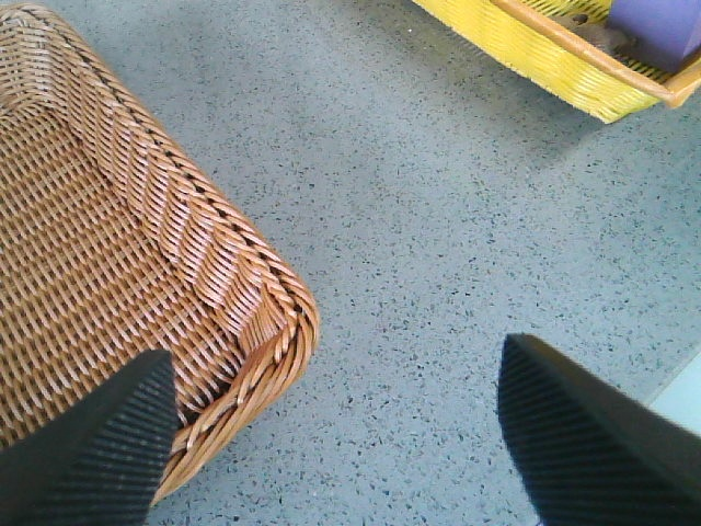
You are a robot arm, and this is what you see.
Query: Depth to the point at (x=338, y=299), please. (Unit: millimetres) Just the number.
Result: 320
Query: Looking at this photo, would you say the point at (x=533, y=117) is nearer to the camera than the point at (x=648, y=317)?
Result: no
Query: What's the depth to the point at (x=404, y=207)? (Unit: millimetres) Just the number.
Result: 353
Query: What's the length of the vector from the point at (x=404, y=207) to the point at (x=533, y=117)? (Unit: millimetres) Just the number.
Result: 122
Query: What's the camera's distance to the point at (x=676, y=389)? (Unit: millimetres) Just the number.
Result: 284
